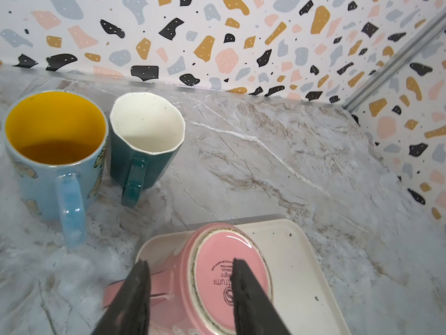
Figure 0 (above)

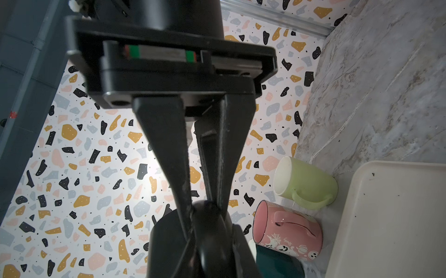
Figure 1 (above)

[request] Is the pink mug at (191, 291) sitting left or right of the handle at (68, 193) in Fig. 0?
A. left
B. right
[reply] B
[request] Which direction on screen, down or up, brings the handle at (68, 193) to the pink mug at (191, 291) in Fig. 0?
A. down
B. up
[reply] A
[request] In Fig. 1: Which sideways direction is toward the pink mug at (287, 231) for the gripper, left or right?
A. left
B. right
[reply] B
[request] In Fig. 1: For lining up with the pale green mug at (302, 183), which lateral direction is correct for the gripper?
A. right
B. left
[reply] A
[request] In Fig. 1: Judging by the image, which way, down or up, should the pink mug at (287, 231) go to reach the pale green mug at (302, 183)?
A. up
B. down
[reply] A
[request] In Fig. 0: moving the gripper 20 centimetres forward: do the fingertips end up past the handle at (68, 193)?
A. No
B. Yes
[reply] B
